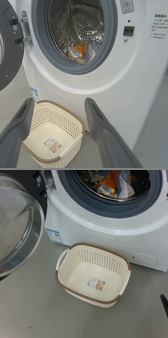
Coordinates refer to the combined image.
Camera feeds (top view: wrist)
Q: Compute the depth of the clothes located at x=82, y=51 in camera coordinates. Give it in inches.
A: I'd estimate 20.5 inches.
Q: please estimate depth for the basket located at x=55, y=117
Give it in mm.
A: About 591 millimetres.
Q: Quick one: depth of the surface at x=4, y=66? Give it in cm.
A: About 44.0 centimetres.
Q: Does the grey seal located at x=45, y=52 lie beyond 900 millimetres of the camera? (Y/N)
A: N
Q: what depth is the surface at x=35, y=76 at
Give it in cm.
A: About 57.5 centimetres from the camera.
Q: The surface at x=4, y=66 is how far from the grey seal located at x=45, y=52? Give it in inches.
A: I get 6.7 inches.
